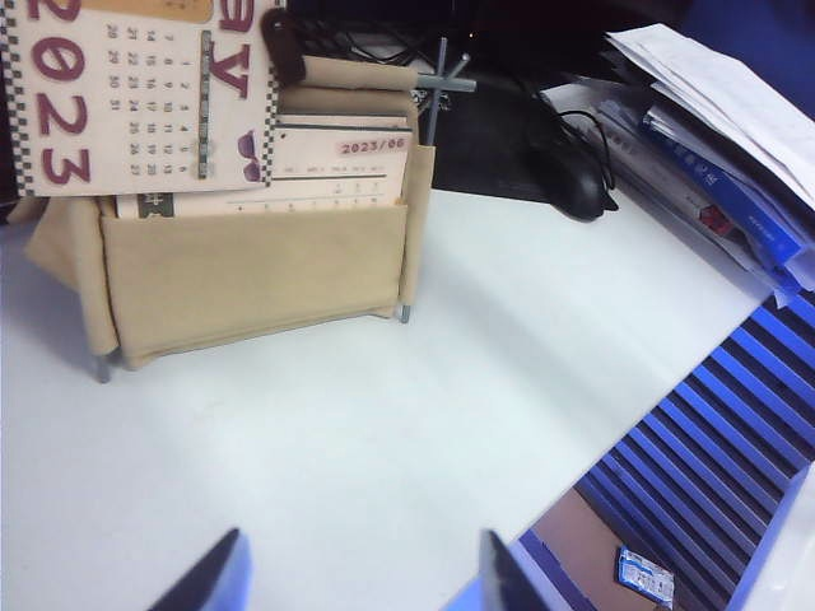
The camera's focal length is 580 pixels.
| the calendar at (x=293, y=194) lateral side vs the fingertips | left |
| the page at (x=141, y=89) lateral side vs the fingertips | left |
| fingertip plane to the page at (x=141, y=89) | 8 inches |
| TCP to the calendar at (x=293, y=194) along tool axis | 10 inches |
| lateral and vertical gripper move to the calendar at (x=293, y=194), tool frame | left: 2 inches / down: 1 inch |
